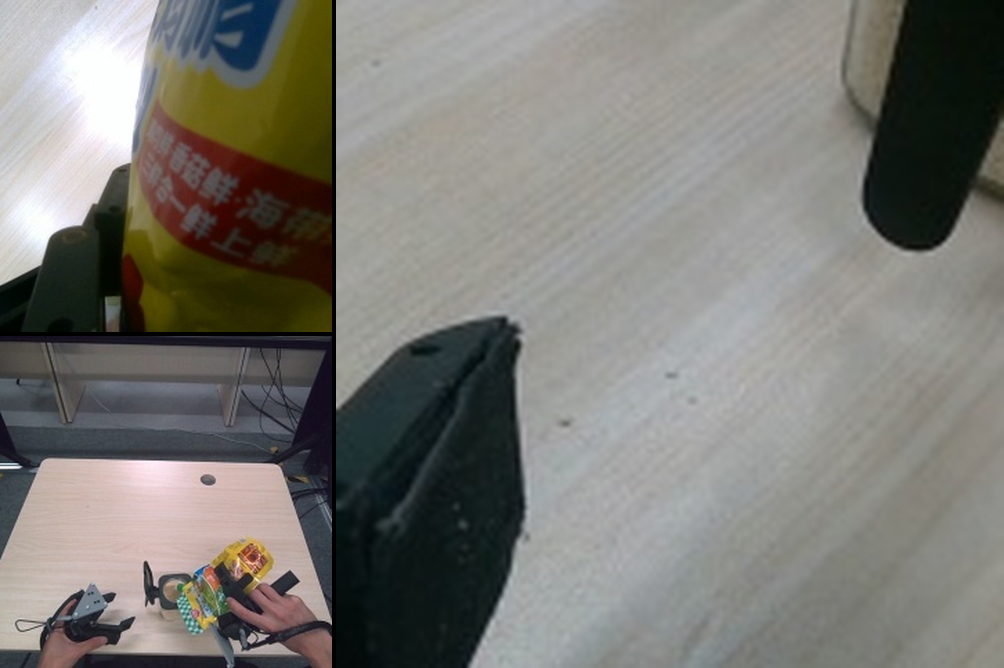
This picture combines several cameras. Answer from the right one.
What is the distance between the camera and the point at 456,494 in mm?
82

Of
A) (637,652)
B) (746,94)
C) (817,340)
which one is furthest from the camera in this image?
(746,94)

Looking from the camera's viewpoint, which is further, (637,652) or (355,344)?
(355,344)

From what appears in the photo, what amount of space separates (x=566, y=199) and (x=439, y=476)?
10.4cm

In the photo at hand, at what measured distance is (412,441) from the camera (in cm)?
7.7

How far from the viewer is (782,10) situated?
0.208m

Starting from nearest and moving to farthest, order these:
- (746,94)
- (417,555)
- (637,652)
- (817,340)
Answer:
1. (417,555)
2. (637,652)
3. (817,340)
4. (746,94)

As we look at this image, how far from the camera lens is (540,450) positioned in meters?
0.147

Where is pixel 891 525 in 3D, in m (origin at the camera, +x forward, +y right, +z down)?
(0.139, 0.033, 0.028)

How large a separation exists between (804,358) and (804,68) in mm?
72

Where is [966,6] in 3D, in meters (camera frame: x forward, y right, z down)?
(0.114, 0.037, -0.041)

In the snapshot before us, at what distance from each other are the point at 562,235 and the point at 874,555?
0.077 metres

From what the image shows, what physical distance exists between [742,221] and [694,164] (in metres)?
0.017

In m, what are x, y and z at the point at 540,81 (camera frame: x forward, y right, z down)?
(0.194, -0.026, -0.051)

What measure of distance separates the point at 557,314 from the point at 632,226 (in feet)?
0.074

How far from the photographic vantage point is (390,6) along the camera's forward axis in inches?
8.16

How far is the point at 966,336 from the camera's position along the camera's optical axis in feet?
0.518

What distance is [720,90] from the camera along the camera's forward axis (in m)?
0.193

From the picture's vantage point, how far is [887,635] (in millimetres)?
130

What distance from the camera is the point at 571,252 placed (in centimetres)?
16.9

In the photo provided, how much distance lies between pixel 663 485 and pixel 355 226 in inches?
2.91

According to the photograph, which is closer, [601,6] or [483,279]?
[483,279]

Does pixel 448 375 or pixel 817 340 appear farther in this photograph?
pixel 817 340
